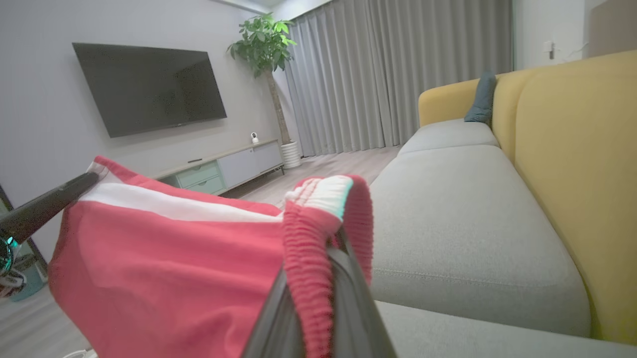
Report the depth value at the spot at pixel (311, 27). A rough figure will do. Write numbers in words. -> Three hundred forty-six centimetres.
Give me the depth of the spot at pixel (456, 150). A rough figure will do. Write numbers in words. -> One hundred nineteen centimetres.
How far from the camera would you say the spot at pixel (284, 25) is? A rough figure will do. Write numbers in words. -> Three hundred nine centimetres.
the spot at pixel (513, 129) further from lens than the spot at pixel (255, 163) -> No.
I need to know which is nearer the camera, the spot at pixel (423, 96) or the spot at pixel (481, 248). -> The spot at pixel (481, 248).
